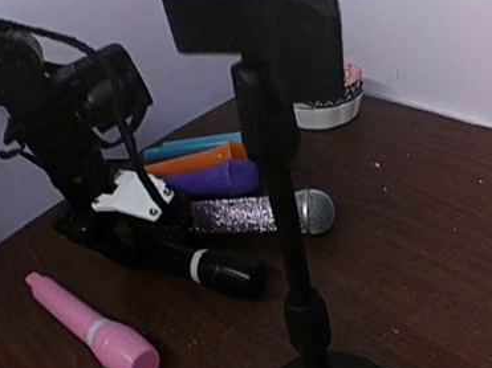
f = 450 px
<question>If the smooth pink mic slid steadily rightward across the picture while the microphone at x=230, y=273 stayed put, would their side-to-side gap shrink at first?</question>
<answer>yes</answer>
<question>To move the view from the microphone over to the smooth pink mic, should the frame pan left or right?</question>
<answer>left</answer>
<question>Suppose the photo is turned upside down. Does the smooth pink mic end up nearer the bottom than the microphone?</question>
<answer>no</answer>
